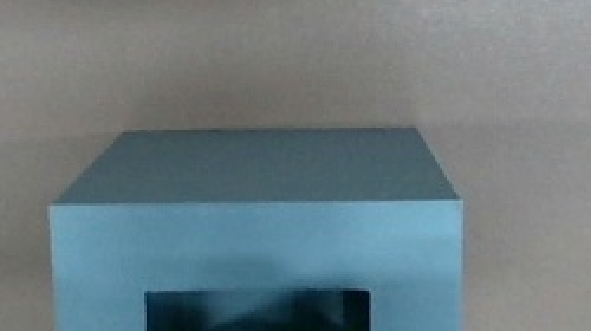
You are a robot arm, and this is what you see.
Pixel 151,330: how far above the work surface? 0.077 metres
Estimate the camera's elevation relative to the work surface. 0.272 metres
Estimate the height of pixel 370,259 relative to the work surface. 0.079 metres
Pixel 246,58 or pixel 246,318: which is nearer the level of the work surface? pixel 246,58
